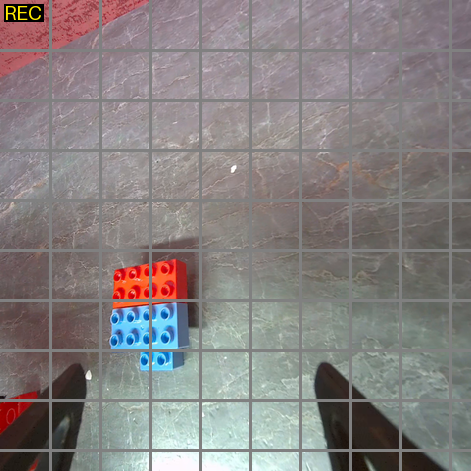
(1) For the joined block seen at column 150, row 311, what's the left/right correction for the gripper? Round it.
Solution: Estimate: 4 centimetres to the left.
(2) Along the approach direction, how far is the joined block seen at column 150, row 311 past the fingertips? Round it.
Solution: About 10 centimetres along the axis.
